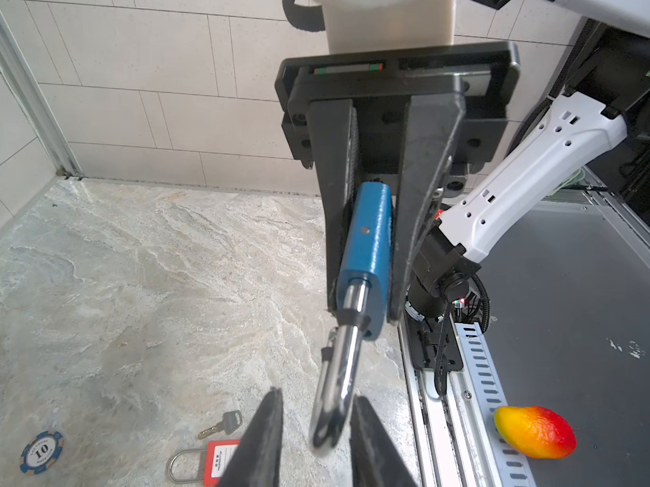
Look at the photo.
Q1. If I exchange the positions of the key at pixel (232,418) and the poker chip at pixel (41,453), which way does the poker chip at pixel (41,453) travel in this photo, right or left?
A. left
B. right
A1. B

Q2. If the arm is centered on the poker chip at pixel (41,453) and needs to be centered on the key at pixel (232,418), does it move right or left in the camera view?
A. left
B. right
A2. B

